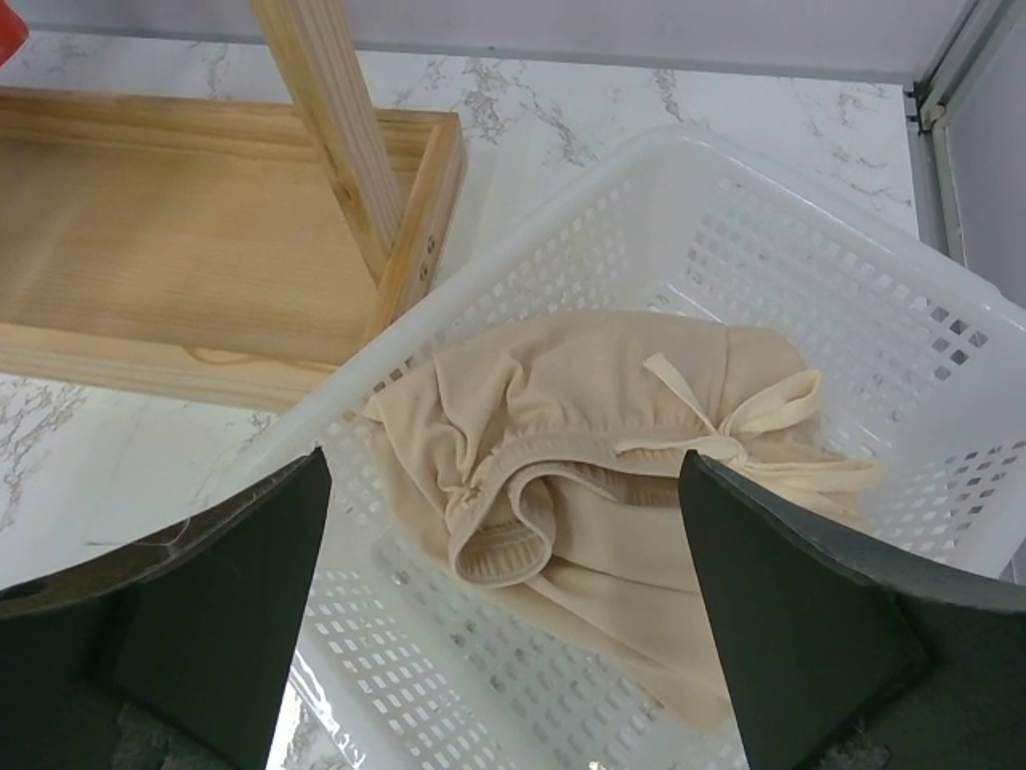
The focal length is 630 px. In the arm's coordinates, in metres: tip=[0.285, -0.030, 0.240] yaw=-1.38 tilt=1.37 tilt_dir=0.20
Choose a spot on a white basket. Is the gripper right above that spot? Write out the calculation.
White basket: pixel (422, 677)
Going straight down, the gripper lands at: (529, 603)
Error right in the picture ≈ -0.053 m
Error up in the picture ≈ -0.031 m
Picture right, in the arm's axes = (cos(yaw), sin(yaw)) = (cos(-1.38), sin(-1.38)) = (0.190, -0.982)
Picture up, in the arm's axes = (-sin(yaw), cos(yaw)) = (0.982, 0.190)
Move = error right × picture right + error up × picture up = -0.053 × (0.190, -0.982) + (-0.031) × (0.982, 0.190) = (-0.041, 0.046) m
New position = tip + move = (0.285, -0.030) + (-0.041, 0.046) = (0.244, 0.016) m
Distance to move = √((-0.041)² + 0.046²) = 0.062 m
Lined up (within 0.02 m)? 0.062 ≥ 0.02, so no
